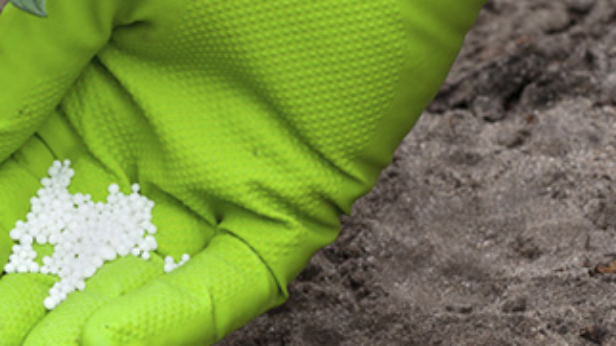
Question: How far from the camera would you say the pile of white granules is, in cm? Leave out the unit.
Answer: 78.0

Question: What's the pile of white granules's width, in cm? Leave out the unit.
Answer: 4.9

